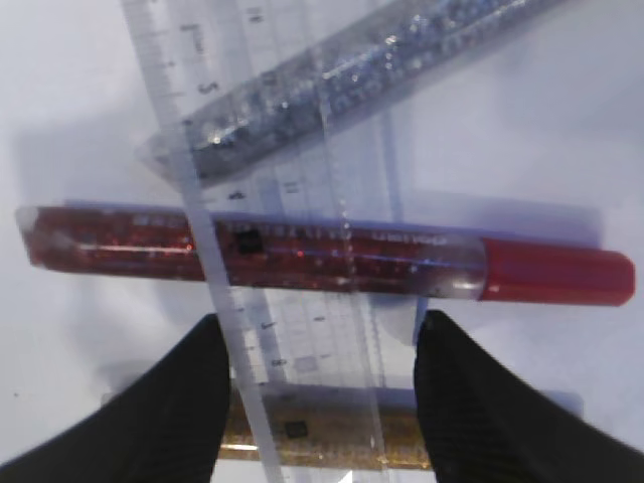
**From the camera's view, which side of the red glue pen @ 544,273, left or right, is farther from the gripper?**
Right

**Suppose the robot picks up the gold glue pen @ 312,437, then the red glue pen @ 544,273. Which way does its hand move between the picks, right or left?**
Right

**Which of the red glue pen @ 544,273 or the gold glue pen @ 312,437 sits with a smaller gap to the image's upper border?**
The red glue pen

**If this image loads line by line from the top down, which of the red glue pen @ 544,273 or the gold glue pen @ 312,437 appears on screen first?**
The red glue pen

